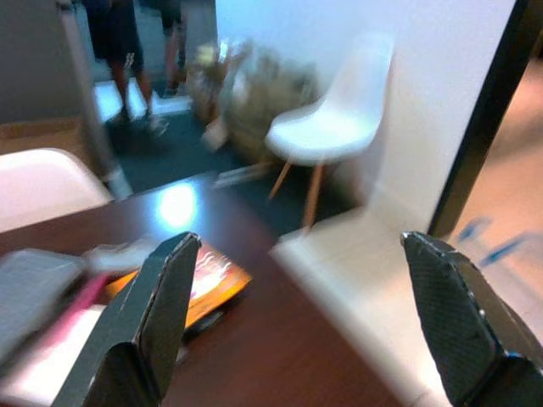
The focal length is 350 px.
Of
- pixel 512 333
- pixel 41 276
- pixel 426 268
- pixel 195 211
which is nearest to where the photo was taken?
pixel 512 333

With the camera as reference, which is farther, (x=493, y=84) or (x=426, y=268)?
(x=493, y=84)

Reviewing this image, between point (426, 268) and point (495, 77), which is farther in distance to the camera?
point (495, 77)

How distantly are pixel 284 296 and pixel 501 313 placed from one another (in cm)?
36.1

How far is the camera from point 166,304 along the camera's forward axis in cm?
8.3

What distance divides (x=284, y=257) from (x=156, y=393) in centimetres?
39.9

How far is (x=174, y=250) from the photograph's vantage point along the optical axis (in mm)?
94

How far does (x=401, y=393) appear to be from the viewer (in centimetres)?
33.8

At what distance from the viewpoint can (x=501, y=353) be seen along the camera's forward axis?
0.216ft

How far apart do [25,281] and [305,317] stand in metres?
0.309

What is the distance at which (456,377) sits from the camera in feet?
0.258

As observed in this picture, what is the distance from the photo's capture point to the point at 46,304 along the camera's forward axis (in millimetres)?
352

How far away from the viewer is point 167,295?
0.084 meters

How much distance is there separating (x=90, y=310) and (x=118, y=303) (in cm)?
35.7

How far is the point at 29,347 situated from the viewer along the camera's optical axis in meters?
0.335

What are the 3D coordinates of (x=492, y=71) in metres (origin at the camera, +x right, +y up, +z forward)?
(0.648, 0.393, 1.028)

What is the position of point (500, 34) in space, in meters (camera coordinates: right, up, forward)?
(0.640, 0.481, 0.982)

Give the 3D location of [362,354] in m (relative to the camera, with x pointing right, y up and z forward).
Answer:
(0.093, -0.160, 0.367)

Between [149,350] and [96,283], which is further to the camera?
[96,283]

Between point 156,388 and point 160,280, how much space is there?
0.023 metres

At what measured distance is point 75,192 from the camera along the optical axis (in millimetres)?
671

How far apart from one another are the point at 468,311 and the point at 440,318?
0.041 feet

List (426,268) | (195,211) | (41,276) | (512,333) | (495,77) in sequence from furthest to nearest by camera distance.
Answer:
(495,77) → (195,211) → (41,276) → (426,268) → (512,333)
